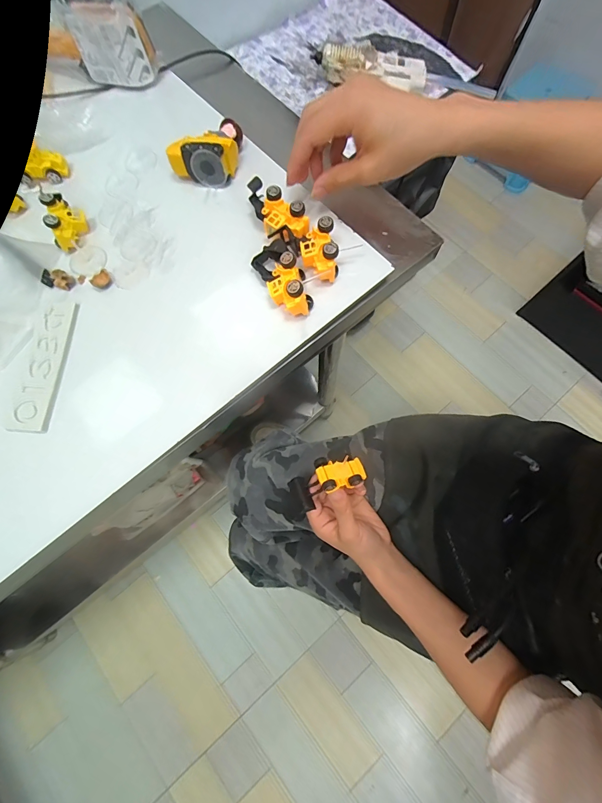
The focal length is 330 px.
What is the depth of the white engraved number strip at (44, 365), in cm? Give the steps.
Endpoints: (57, 298), (20, 432)
True size ≈ 13.5 cm
Size in the image = √((57 - 20)² + (432 - 298)²) = 139 px
Depth = focal length × true size / size in the image = 330 × 13.5 / 139 = 32.1 cm
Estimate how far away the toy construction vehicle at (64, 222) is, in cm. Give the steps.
Endpoints: (41, 192), (75, 250)
True size ≈ 7.2 cm
Size in the image = √((75 - 41)² + (250 - 192)²) = 67 px
Depth = focal length × true size / size in the image = 330 × 7.2 / 67 = 35.5 cm
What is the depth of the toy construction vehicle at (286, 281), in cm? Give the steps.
Endpoints: (265, 246), (306, 315)
True size ≈ 7.9 cm
Size in the image = √((306 - 265)² + (315 - 246)²) = 80 px
Depth = focal length × true size / size in the image = 330 × 7.9 / 80 = 32.6 cm
